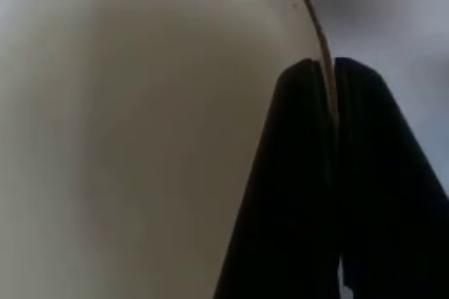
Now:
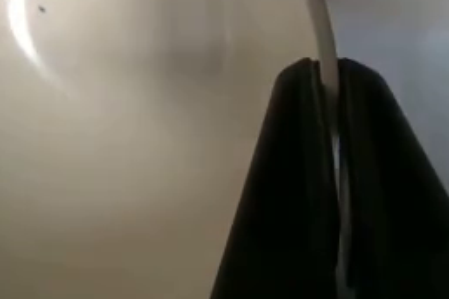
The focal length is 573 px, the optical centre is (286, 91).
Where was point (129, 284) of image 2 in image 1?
out of view
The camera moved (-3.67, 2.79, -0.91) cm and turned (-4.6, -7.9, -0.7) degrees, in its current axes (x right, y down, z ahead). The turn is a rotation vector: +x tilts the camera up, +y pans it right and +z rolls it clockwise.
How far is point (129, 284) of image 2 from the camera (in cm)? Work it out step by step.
Same point in image 1: out of view, so can't triangulate
Depth: about 15.9 cm
